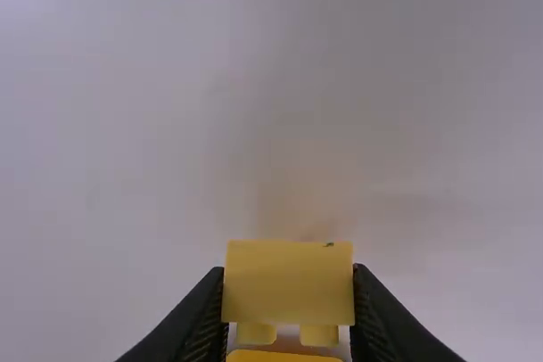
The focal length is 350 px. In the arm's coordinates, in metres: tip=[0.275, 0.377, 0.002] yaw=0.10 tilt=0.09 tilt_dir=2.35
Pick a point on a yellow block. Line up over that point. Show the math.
Yellow block: at (289, 284)
Going straight down, the gripper lands at: (288, 285)
Gap right in the picture ≈ 0.001 m
Gap up in the picture ≈ 0.006 m
Picture right, in the arm's axes = (cos(yaw), sin(yaw)) = (cos(0.10), sin(0.10)) = (0.995, 0.100)
Picture up, in the arm's axes = (-sin(yaw), cos(yaw)) = (-0.100, 0.995)
Move = gap right * picture right + gap up * picture up = 0.001 * (0.995, 0.100) + 0.006 * (-0.100, 0.995) = (0.000, 0.006) m
Goal = tip + move = (0.275, 0.377) + (0.000, 0.006) = (0.275, 0.383) m
Length of the move = sqrt(0.000^2 + 0.006^2) = 0.006 m
Already lined up (within 0.02 m)? 0.006 < 0.02, so yes
